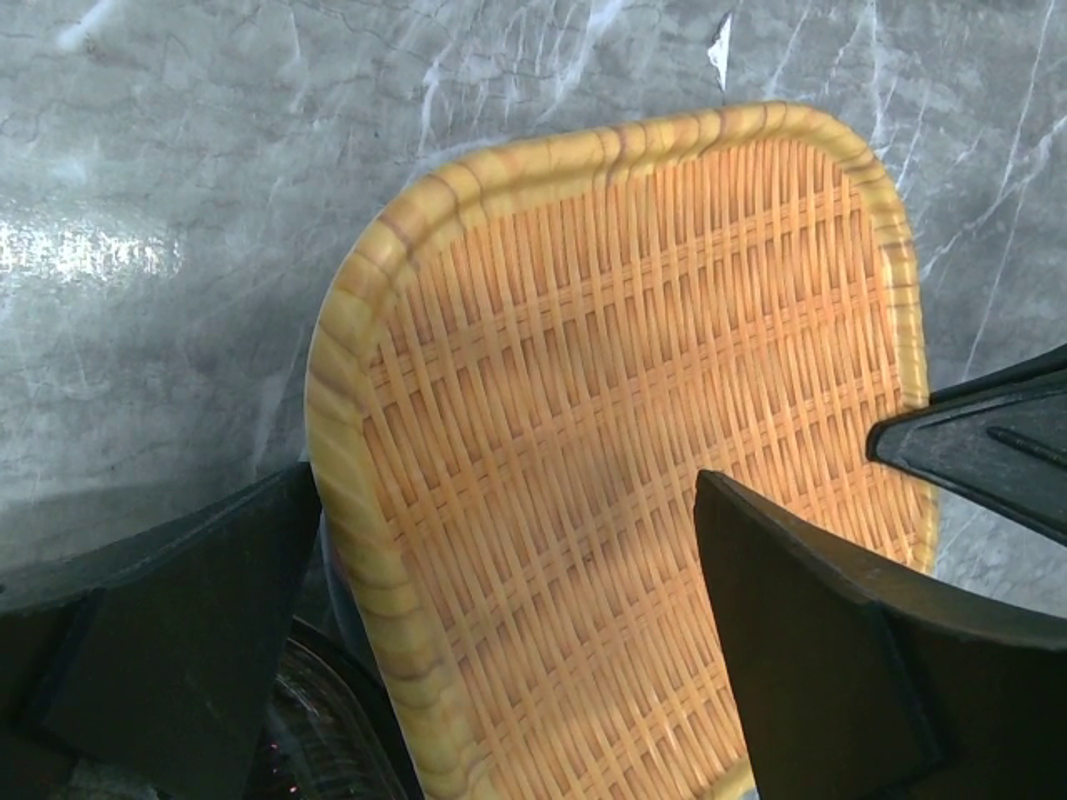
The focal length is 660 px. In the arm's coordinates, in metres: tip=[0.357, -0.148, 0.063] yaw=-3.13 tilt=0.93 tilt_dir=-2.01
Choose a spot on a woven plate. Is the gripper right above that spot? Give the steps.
Woven plate: at (587, 317)
Spot straight below the gripper: (477, 471)
Gap right in the picture ≈ 0.033 m
Gap up in the picture ≈ 0.040 m
Picture right, in the arm's axes = (cos(yaw), sin(yaw)) = (cos(-3.13), sin(-3.13)) = (-1.000, -0.012)
Picture up, in the arm's axes = (-sin(yaw), cos(yaw)) = (0.012, -1.000)
Move = gap right × picture right + gap up × picture up = 0.033 × (-1.000, -0.012) + 0.040 × (0.012, -1.000) = (-0.033, -0.040) m
New position = tip + move = (0.357, -0.148) + (-0.033, -0.040) = (0.324, -0.188) m
Length of the move = √((-0.033)² + (-0.040)²) = 0.052 m
Lined up (within 0.02 m)? 0.052 ≥ 0.02, so no
